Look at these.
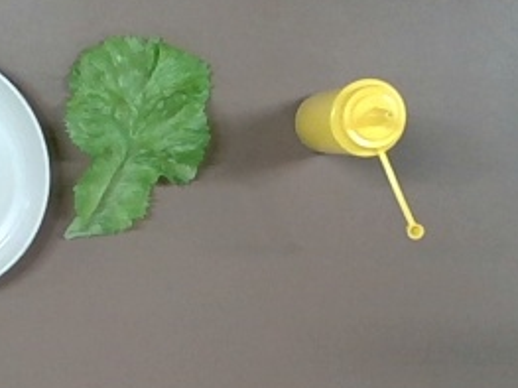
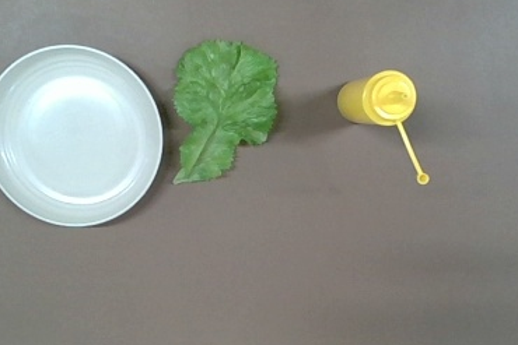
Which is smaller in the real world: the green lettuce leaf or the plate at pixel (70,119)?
the green lettuce leaf
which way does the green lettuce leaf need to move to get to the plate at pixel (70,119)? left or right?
left
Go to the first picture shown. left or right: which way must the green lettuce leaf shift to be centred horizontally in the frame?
right
